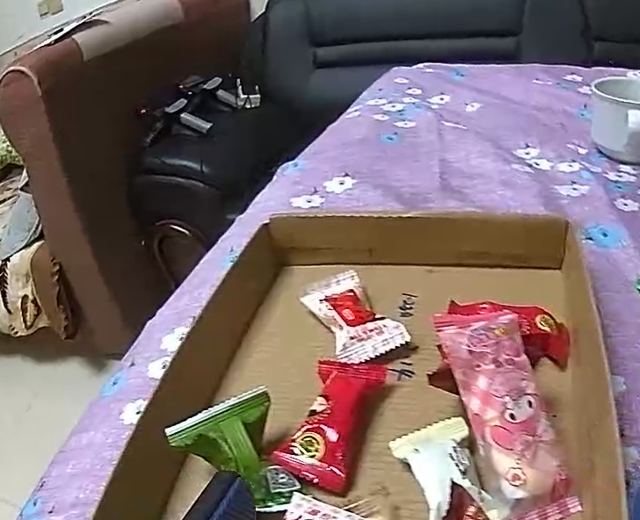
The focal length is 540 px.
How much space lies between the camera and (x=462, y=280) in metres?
0.33

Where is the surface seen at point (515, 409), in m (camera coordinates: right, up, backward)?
(0.075, -0.058, -0.193)

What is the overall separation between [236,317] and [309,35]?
4.814ft

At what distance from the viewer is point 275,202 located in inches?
18.15

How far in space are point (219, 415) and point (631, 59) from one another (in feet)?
4.86

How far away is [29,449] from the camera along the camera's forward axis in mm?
1397

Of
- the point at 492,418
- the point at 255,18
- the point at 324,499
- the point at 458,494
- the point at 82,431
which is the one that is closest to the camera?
the point at 458,494

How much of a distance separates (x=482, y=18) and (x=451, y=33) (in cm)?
10.0

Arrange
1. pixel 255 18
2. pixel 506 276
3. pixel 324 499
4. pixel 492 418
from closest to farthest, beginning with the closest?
pixel 492 418 < pixel 324 499 < pixel 506 276 < pixel 255 18

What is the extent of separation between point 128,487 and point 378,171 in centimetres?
33.9

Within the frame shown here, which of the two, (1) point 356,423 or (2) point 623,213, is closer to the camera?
(1) point 356,423

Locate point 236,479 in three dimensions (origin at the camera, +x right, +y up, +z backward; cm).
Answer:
(-1.9, -4.5, -10.6)

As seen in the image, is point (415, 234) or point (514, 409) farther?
point (415, 234)

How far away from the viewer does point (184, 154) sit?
1.35 meters

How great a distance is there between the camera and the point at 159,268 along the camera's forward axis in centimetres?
153.9

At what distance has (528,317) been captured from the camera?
10.48 inches

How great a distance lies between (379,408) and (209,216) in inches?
44.90

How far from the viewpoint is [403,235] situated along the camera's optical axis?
34.9 centimetres

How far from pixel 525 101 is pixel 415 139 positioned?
0.17 metres

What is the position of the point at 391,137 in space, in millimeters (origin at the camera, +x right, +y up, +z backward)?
(70, 127, -545)

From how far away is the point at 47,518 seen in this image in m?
0.24

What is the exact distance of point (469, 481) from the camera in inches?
7.69

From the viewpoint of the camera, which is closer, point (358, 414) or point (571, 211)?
point (358, 414)
